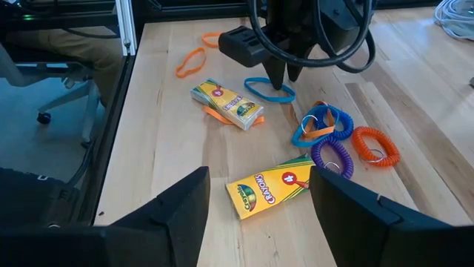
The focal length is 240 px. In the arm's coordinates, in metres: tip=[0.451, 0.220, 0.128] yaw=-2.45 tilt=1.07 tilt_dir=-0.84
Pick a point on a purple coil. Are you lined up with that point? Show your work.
Purple coil: pixel (329, 141)
Where the gripper would land if lowered straight down: (264, 252)
Offset right in the image: about 0.083 m
Offset up in the image: about 0.119 m
Image right, in the arm's axes = (cos(yaw), sin(yaw)) = (cos(-2.45), sin(-2.45)) = (-0.770, -0.638)
Image up, in the arm's axes = (-sin(yaw), cos(yaw)) = (0.638, -0.770)
Move = offset right * image right + offset up * image up = 0.083 * (-0.770, -0.638) + 0.119 * (0.638, -0.770) = (0.012, -0.145) m
Target = tip + move = (0.451, 0.220) + (0.012, -0.145) = (0.463, 0.075) m
Length of the move = sqrt(0.012^2 + (-0.145)^2) = 0.145 m
Lined up (within 0.02 m)? 0.145 >= 0.02, so no
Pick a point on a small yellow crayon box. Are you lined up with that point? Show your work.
Small yellow crayon box: pixel (269, 188)
Where the gripper would land if lowered straight down: (264, 252)
Offset right in the image: about 0.008 m
Offset up in the image: about 0.056 m
Image right, in the arm's axes = (cos(yaw), sin(yaw)) = (cos(-2.45), sin(-2.45)) = (-0.770, -0.638)
Image up, in the arm's axes = (-sin(yaw), cos(yaw)) = (0.638, -0.770)
Move = offset right * image right + offset up * image up = 0.008 * (-0.770, -0.638) + 0.056 * (0.638, -0.770) = (0.030, -0.048) m
Target = tip + move = (0.451, 0.220) + (0.030, -0.048) = (0.481, 0.172) m
Length of the move = sqrt(0.030^2 + (-0.048)^2) = 0.057 m
Lined up (within 0.02 m)? 0.057 >= 0.02, so no
